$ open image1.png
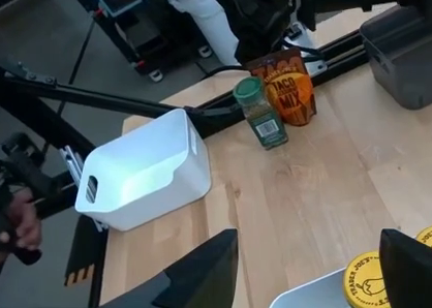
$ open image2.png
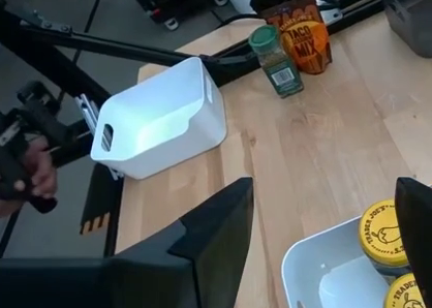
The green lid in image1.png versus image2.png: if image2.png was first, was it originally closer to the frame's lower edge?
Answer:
No.
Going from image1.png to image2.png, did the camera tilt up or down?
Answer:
Down.
